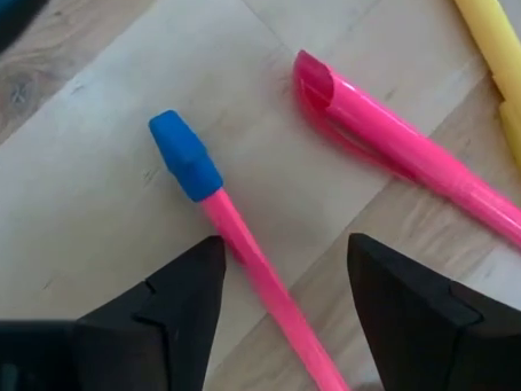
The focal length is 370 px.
tool-frame planar TCP move to the pink marker at <434, 166>: right 46 mm, up 23 mm
tool-frame planar TCP move to the pink pencil at <228, 225>: left 17 mm, up 9 mm
forward gap from fingertips along the gripper's axis to the pink marker at <434, 166>: 14 mm
